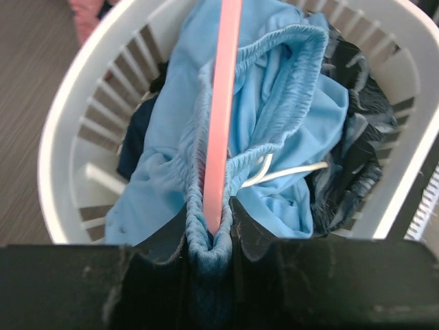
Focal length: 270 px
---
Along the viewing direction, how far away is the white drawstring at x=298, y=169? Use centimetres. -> About 29.3 cm
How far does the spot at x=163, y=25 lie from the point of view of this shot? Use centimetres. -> About 31.6 cm
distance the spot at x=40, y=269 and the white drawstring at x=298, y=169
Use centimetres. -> About 28.2 cm
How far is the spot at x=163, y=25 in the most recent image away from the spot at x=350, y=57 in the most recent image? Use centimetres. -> About 22.2 cm
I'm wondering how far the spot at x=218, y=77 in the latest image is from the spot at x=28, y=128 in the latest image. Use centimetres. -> About 42.0 cm
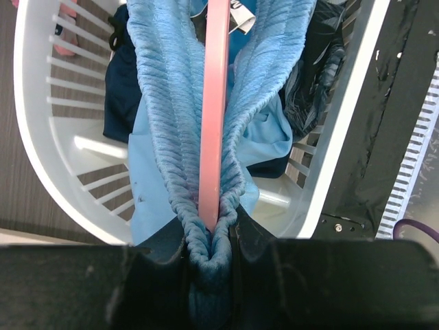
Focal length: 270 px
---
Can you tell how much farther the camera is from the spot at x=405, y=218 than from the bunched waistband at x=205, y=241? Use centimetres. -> About 27.6 cm
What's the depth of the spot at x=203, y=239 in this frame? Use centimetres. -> About 9.6 cm
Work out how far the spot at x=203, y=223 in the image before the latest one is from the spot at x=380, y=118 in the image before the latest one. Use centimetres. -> About 27.3 cm
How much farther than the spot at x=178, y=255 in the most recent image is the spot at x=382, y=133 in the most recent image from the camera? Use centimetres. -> About 29.8 cm
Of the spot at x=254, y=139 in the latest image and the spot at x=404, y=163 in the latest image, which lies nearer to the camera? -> The spot at x=254, y=139 in the latest image
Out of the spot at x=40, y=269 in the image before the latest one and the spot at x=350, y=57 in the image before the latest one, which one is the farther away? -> The spot at x=350, y=57 in the image before the latest one
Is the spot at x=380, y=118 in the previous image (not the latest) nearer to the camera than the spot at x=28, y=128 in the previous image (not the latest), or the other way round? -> The spot at x=380, y=118 in the previous image (not the latest)
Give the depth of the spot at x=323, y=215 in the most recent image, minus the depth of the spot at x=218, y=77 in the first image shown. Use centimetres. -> 29.3 cm
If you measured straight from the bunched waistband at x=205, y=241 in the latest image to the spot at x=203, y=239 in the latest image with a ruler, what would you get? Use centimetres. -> About 0.2 cm
